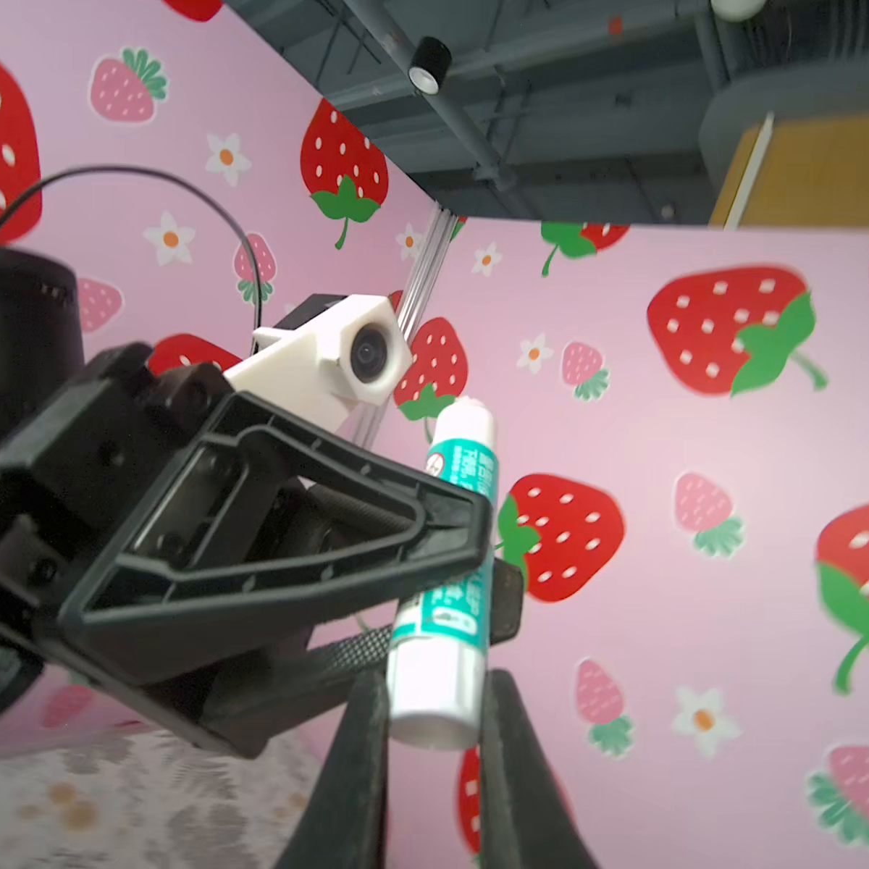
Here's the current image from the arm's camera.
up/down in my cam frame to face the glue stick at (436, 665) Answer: up
